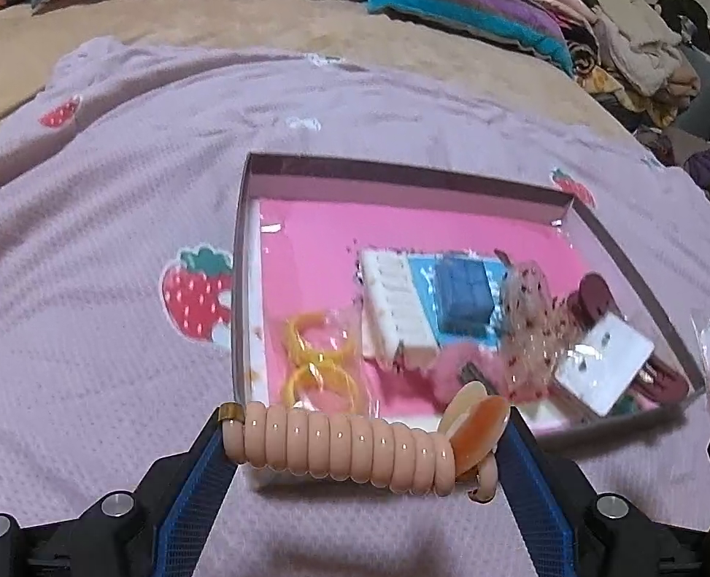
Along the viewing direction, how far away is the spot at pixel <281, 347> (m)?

It's about 0.24 meters away.

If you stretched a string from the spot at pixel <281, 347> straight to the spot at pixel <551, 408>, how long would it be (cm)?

The distance is about 16 centimeters.

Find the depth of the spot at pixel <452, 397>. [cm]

Depth: 22 centimeters.

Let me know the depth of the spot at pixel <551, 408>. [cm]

It's 25 centimeters away.

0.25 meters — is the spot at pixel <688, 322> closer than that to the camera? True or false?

False.

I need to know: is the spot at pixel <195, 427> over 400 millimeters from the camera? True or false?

False.

